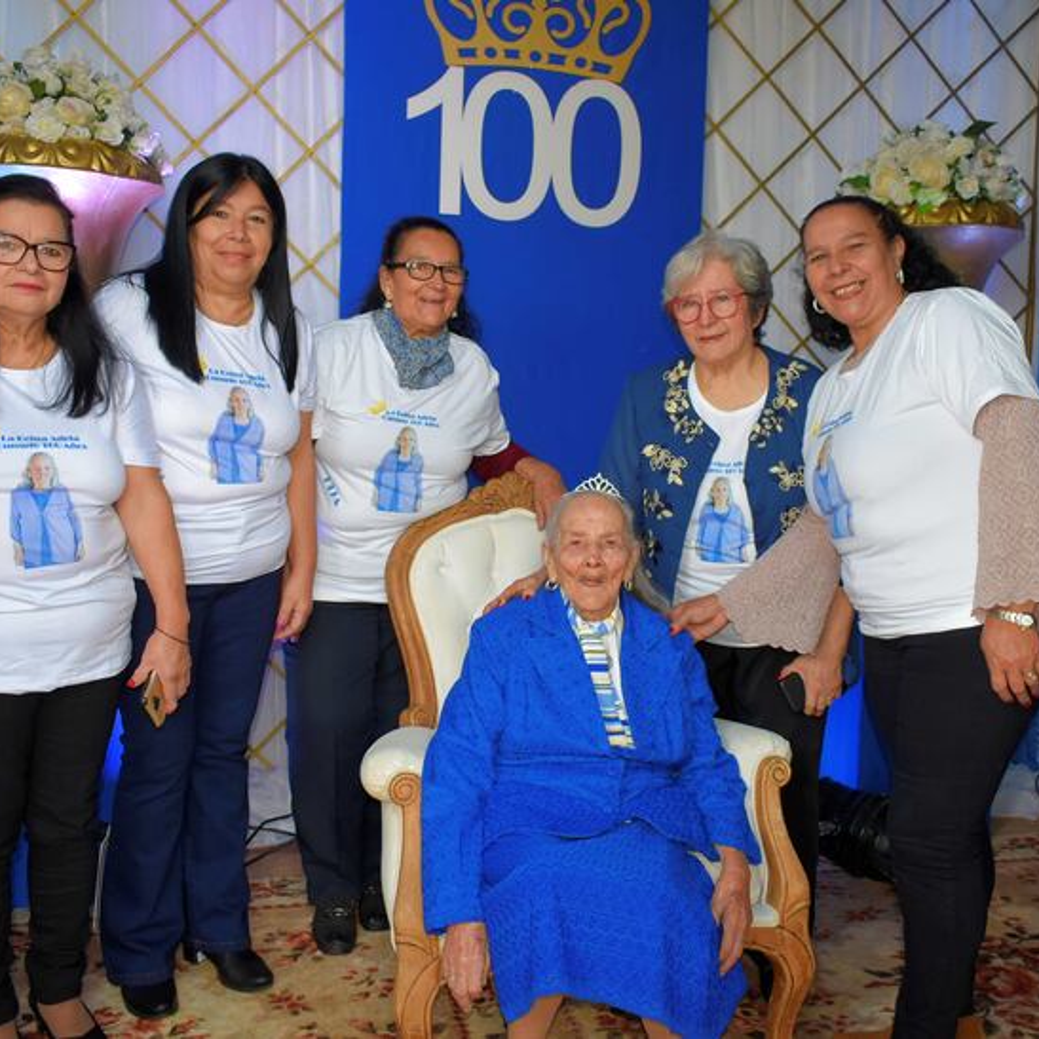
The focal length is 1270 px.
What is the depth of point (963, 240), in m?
3.080
